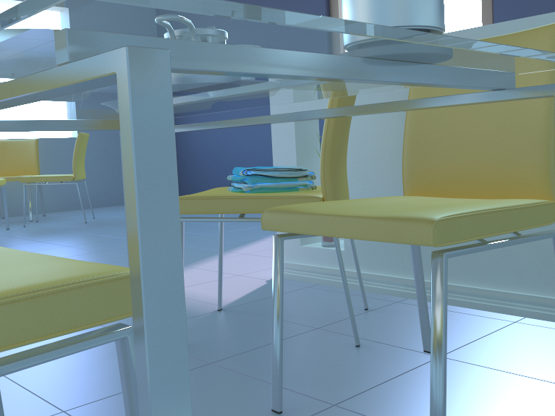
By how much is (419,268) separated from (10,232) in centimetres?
388

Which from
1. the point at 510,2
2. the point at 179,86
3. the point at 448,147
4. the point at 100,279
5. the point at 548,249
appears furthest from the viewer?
the point at 510,2

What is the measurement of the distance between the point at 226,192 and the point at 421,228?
93 cm

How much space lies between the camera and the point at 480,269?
5.99ft

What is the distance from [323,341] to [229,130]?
4688 mm

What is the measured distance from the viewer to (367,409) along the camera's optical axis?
1.19 m

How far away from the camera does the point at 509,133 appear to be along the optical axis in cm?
121

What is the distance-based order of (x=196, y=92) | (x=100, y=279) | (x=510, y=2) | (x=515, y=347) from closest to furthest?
(x=100, y=279), (x=196, y=92), (x=515, y=347), (x=510, y=2)

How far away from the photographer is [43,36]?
1.59 ft

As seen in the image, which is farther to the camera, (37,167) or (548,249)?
(37,167)

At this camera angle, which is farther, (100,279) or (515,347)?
(515,347)

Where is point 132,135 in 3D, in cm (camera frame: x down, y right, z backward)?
(-5, -9, -40)

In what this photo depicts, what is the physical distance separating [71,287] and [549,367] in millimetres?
1116

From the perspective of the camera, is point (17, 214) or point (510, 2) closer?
point (510, 2)

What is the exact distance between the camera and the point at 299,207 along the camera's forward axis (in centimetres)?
114

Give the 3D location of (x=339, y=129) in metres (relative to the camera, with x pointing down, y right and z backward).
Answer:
(-0.19, 0.15, -1.57)

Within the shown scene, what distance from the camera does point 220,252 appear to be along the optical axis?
197 cm

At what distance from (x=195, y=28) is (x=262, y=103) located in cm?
78

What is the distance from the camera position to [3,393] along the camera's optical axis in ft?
4.56

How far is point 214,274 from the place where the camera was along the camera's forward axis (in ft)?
8.53

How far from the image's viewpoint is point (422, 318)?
4.80 ft

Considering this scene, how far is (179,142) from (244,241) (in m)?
3.51

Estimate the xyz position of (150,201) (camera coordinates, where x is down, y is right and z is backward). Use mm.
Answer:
(-4, -81, -412)
